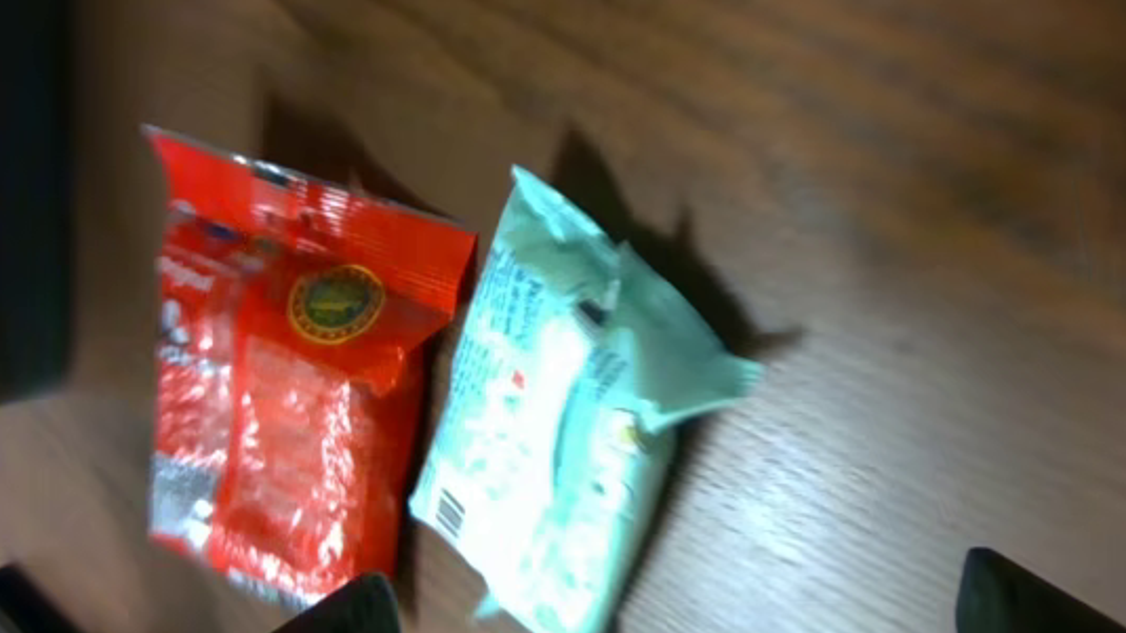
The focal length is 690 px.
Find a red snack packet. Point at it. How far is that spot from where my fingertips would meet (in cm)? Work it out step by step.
Where the fingertips would meet: pixel (659, 622), depth ≈ 9.5 cm
Red snack packet: pixel (310, 272), depth ≈ 21.2 cm
Forward = object depth - fingertip depth = 21.2 - 9.5 = 11.7 cm
Right of the fingertips ≈ -10.9 cm
Down from the fingertips ≈ -6.6 cm
Distance = sqrt(forward^2 + right^2 + down^2) = sqrt(11.7^2 + (-10.9)^2 + (-6.6)^2) = 17.3 cm
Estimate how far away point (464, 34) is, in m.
0.19
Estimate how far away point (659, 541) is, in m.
0.20
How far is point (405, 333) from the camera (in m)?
0.21
